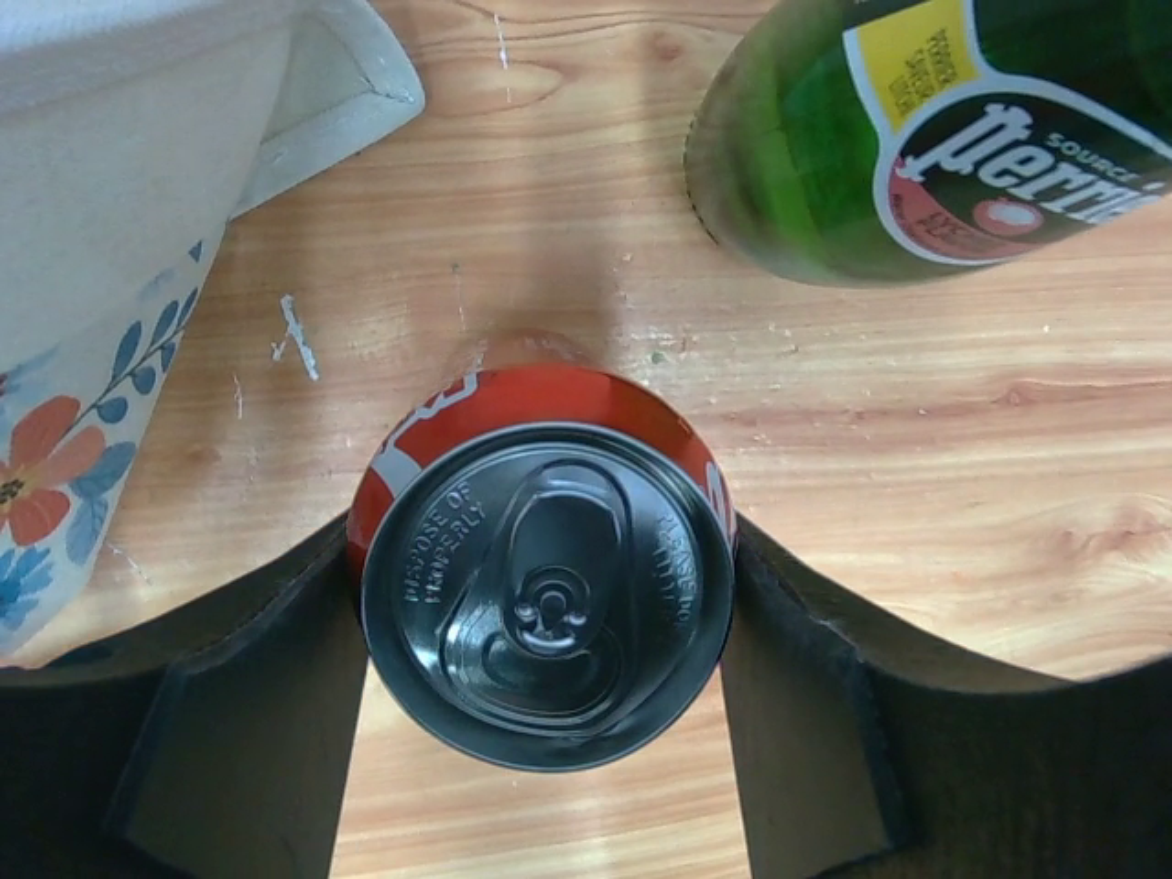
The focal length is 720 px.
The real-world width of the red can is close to 0.06 metres.
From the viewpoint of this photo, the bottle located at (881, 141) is 0.11 metres away.
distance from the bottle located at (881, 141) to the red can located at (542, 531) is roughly 0.08 metres
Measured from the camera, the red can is 0.10 metres away.
